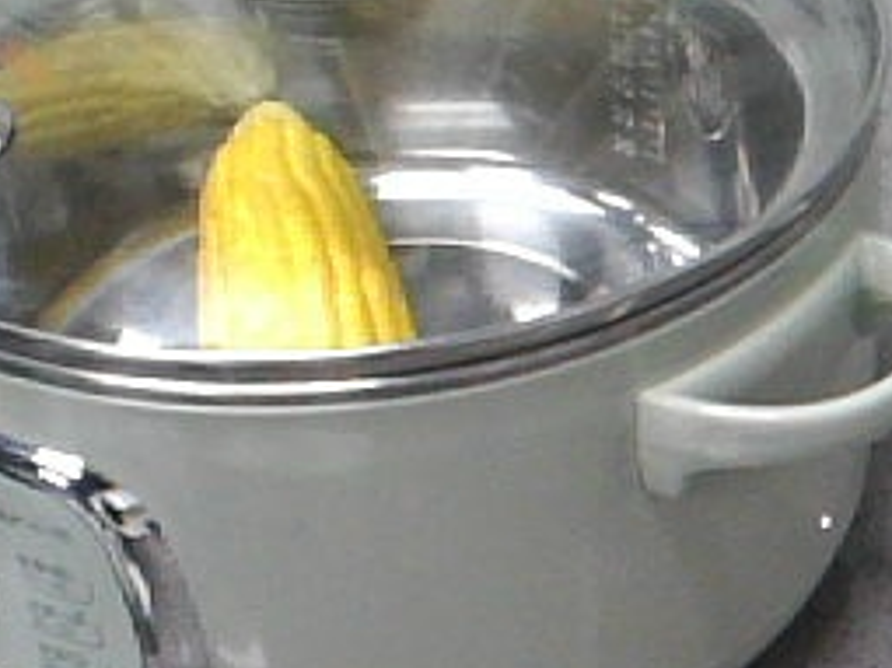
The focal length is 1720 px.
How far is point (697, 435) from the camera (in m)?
0.322
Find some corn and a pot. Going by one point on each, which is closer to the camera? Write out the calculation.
Corn: pixel (295, 264), depth: about 40.3 cm
Pot: pixel (442, 561), depth: about 33.1 cm
Depths: 33.1 < 40.3
Closer: pot
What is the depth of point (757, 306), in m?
0.334
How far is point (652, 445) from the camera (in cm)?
32.8
